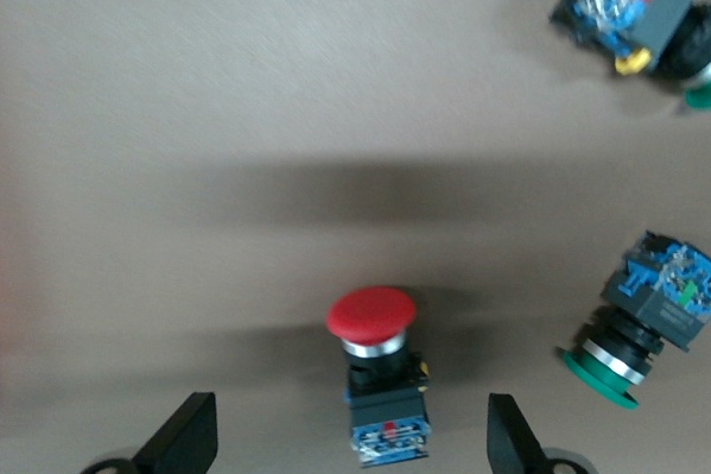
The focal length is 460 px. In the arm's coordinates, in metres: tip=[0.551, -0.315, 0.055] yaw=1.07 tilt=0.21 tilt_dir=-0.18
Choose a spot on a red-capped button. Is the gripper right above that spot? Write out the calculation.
Red-capped button: at (369, 316)
Going straight down, the gripper lands at: (352, 352)
Error right in the image: about 0.007 m
Error up in the image: about 0.014 m
Image right, in the arm's axes = (cos(yaw), sin(yaw)) = (cos(1.07), sin(1.07)) = (0.480, 0.877)
Image up, in the arm's axes = (-sin(yaw), cos(yaw)) = (-0.877, 0.480)
Move = error right * image right + error up * image up = 0.007 * (0.480, 0.877) + 0.014 * (-0.877, 0.480) = (-0.009, 0.013) m
Goal = tip + move = (0.551, -0.315) + (-0.009, 0.013) = (0.542, -0.302) m
Length of the move = sqrt((-0.009)^2 + 0.013^2) = 0.016 m
Lined up (within 0.02 m)? 0.016 < 0.02, so yes
